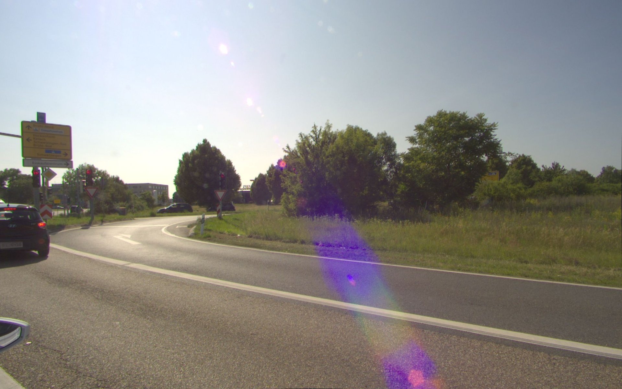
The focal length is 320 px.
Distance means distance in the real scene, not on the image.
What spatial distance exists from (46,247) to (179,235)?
562 cm

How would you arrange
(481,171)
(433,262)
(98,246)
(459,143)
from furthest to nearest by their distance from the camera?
(481,171)
(459,143)
(98,246)
(433,262)

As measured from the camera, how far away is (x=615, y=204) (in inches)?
846

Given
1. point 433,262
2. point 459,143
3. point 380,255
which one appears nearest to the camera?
point 433,262

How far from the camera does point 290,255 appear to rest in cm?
913

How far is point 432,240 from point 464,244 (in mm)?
1381

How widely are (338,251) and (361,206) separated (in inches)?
541

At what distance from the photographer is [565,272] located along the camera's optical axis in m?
7.17

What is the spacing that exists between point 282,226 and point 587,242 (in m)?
11.7

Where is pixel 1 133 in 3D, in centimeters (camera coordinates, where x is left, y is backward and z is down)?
(1891, -1939, -393)

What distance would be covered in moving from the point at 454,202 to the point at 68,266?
2779 cm

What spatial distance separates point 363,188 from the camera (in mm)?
25381

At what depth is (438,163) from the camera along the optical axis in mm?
29209

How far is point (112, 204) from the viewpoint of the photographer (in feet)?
208

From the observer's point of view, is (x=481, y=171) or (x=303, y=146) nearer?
(x=303, y=146)

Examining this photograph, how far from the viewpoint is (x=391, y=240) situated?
1157 cm

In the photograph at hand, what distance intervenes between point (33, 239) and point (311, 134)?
1881 centimetres

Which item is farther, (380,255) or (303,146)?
(303,146)

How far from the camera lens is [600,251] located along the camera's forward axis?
947 cm

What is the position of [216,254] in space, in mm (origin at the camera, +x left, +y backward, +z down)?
(2781, -9357, 1525)

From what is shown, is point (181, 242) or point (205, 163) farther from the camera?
point (205, 163)

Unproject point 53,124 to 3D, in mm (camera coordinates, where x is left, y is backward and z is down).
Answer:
(16955, -20902, -4797)

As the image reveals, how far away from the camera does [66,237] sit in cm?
1377
